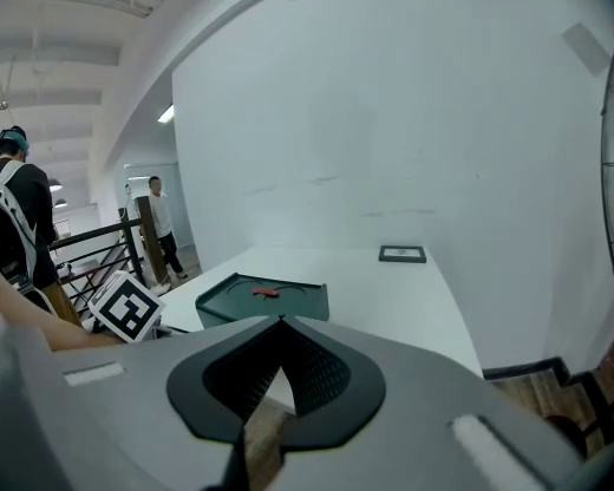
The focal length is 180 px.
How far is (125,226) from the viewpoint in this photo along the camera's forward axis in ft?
4.464

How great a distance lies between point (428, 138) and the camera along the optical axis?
0.480 m

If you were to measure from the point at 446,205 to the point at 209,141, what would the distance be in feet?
3.709

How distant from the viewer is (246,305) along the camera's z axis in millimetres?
329

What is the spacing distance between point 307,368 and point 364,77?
781mm

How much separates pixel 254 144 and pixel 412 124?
638mm

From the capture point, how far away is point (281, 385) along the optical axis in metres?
0.230

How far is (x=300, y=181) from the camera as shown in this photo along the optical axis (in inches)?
27.35

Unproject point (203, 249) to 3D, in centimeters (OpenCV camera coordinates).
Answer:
(-70.2, 3.7, 109.8)

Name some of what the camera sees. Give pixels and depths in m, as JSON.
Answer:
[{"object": "box", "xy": [260, 299], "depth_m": 0.345}]

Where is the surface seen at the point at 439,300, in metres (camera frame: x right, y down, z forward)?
(0.297, 0.125, 0.352)

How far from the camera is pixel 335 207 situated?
68.0 cm

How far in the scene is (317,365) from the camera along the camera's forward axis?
80 mm

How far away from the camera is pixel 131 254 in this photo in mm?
1633

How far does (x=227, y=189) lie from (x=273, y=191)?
0.291m

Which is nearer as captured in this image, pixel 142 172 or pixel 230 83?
pixel 230 83

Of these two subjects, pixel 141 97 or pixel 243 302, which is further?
pixel 141 97

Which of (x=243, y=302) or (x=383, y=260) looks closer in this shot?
(x=243, y=302)
